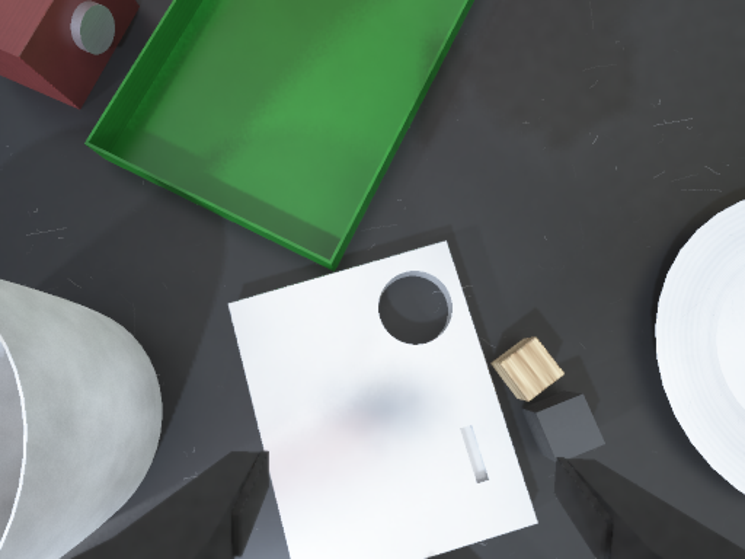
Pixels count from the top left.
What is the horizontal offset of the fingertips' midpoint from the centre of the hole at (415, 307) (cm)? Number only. 6
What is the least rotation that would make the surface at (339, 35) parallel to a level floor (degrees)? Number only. 0
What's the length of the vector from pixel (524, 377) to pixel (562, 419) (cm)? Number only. 3
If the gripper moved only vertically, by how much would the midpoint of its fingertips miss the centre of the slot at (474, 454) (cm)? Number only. 6
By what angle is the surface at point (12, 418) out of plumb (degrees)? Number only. 90
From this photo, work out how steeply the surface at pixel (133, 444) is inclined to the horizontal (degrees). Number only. 86
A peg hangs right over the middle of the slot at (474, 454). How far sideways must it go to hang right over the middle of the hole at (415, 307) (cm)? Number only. 9
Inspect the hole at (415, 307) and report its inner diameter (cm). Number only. 5
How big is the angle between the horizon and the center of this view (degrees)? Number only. 81
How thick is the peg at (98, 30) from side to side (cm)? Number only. 3
